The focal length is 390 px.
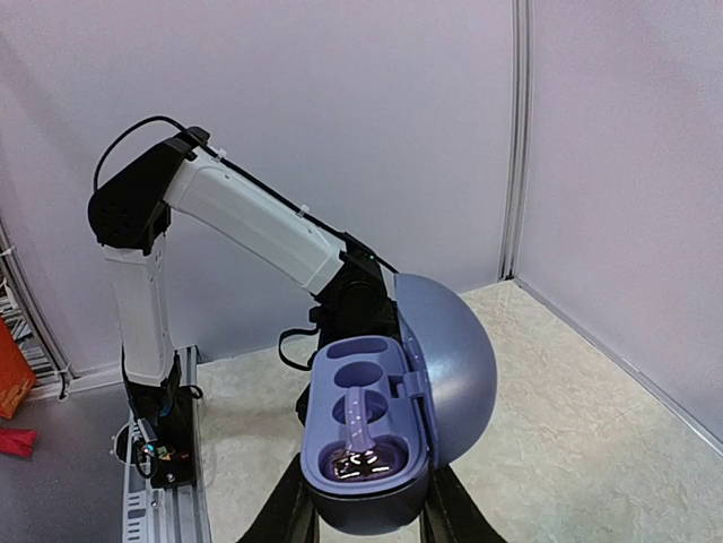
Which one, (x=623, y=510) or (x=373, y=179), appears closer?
(x=623, y=510)

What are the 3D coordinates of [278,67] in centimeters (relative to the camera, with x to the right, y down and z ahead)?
(-13.5, -32.2, 54.4)

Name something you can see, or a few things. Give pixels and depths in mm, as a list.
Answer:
- case [373, 447]: 75 mm

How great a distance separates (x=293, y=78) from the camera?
561 millimetres

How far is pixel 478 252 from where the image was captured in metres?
0.864

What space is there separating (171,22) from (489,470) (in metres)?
0.787

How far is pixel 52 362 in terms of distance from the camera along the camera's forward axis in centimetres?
57.8

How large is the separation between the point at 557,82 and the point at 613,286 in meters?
0.402

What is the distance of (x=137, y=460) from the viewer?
1.491 feet

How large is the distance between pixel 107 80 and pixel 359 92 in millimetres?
417

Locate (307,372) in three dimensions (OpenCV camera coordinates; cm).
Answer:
(-9.5, 17.5, 64.1)

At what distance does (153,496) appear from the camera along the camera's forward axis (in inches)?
16.41

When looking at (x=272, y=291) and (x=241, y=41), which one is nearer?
(x=241, y=41)

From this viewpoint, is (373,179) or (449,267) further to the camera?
(449,267)

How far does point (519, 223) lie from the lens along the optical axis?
0.836m

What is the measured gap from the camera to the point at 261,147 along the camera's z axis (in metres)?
0.595

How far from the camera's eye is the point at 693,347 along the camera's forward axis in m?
0.455

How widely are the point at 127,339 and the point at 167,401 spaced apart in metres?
0.103
